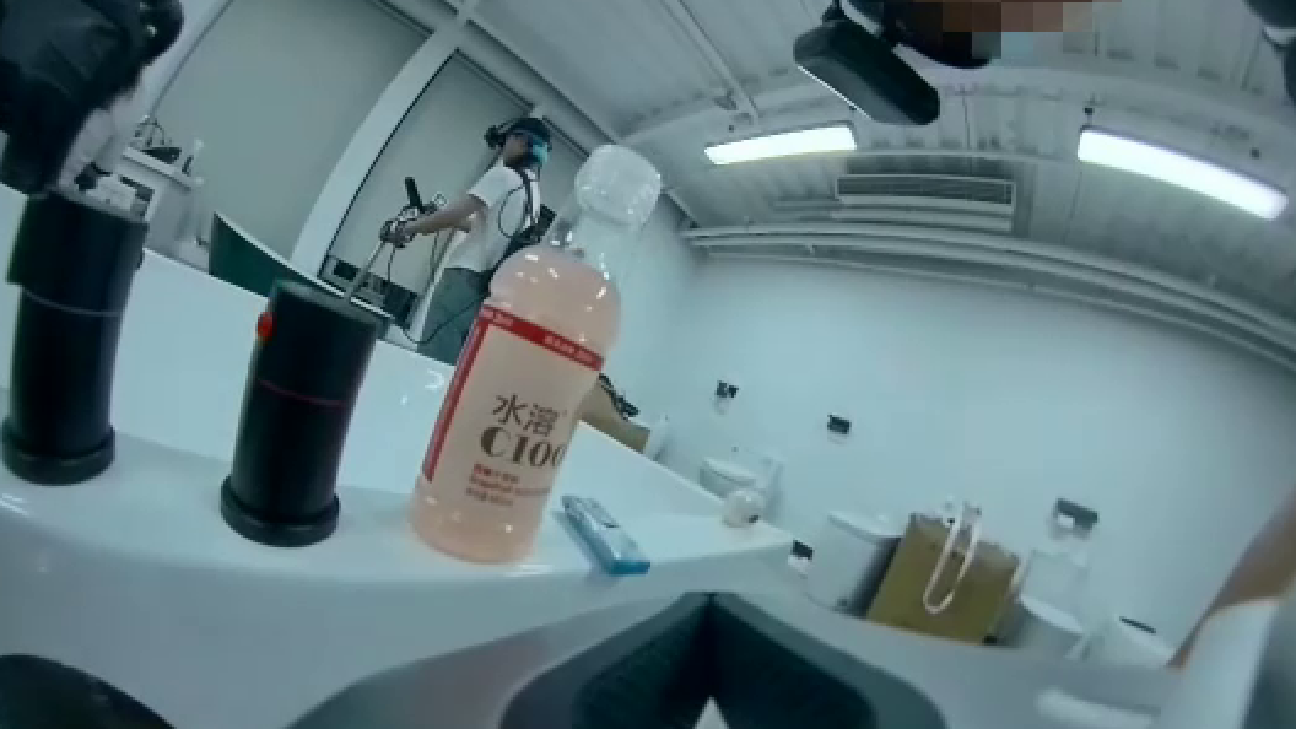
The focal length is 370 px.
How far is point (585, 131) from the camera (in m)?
2.699
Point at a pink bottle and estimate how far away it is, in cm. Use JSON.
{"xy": [546, 330], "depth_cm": 13.5}
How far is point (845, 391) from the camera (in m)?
2.700
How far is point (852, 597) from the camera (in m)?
1.651
